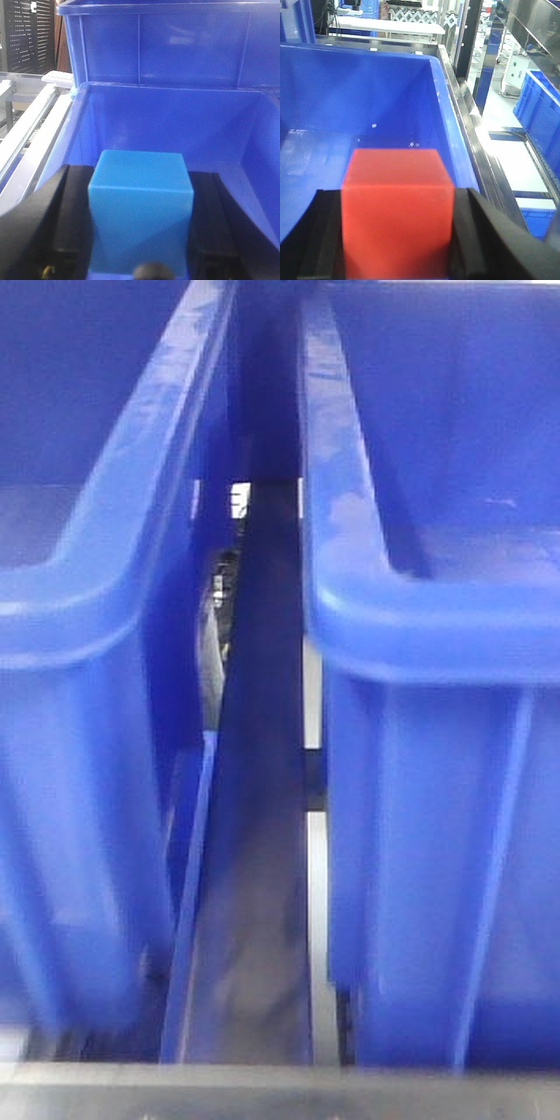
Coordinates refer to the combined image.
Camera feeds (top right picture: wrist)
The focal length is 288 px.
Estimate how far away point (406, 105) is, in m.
0.531
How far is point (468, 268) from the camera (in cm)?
7.1
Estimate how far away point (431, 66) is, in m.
0.458
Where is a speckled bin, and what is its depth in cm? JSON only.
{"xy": [284, 105], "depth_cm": 53.4}
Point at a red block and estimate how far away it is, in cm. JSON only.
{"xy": [395, 204], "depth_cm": 8.4}
